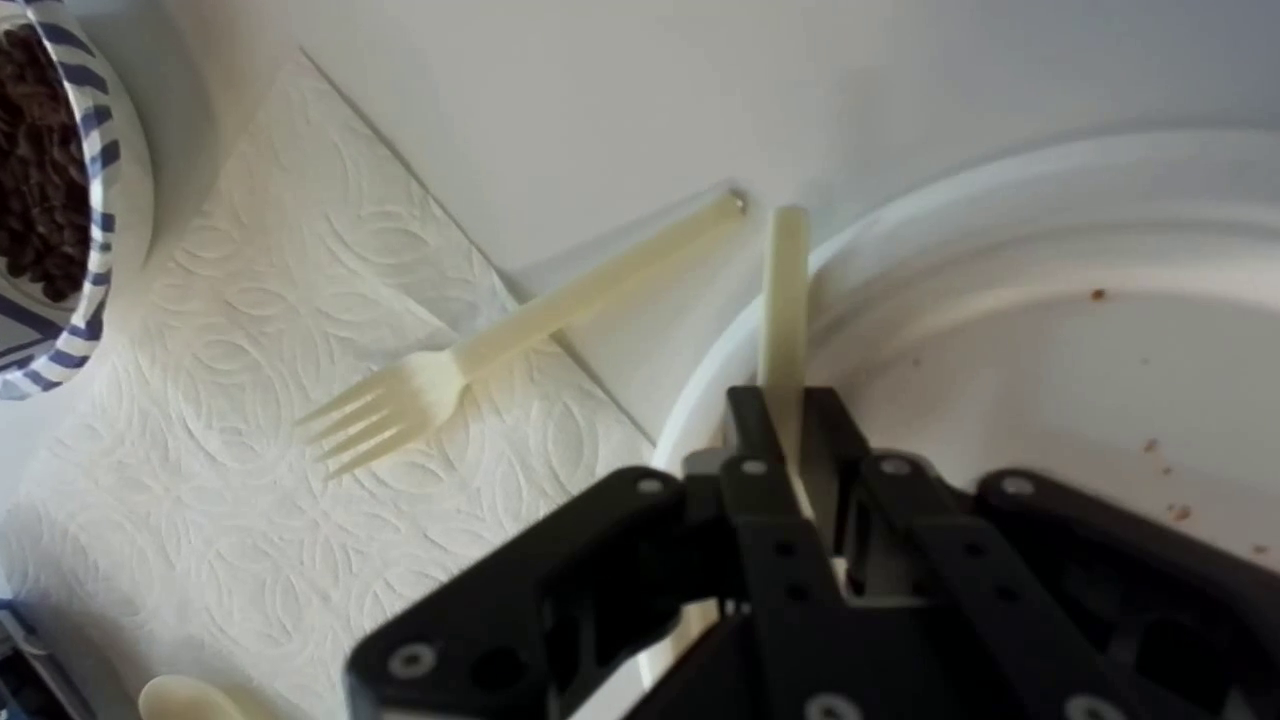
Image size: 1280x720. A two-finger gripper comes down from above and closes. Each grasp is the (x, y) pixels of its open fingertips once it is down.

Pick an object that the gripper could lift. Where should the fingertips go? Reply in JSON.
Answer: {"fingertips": [[301, 437], [378, 422]]}

